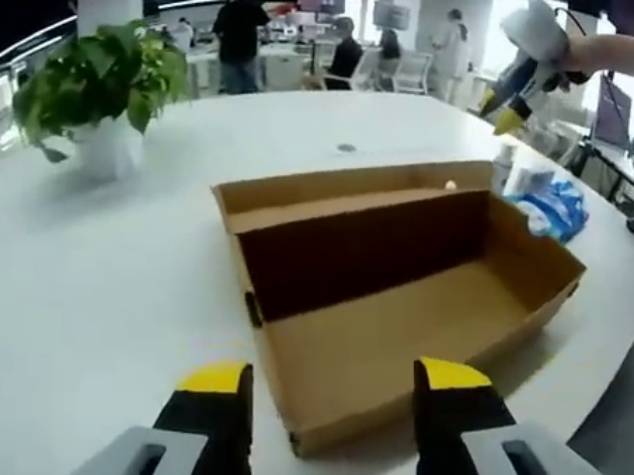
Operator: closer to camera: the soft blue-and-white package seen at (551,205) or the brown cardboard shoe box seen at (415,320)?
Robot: the brown cardboard shoe box
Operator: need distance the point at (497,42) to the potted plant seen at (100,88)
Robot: 591.6 centimeters
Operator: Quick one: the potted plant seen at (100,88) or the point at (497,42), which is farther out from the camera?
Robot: the point at (497,42)
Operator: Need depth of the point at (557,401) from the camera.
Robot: 18.0 centimeters
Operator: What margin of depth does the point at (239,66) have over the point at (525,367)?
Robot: 215.1 centimeters
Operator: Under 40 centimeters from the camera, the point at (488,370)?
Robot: yes
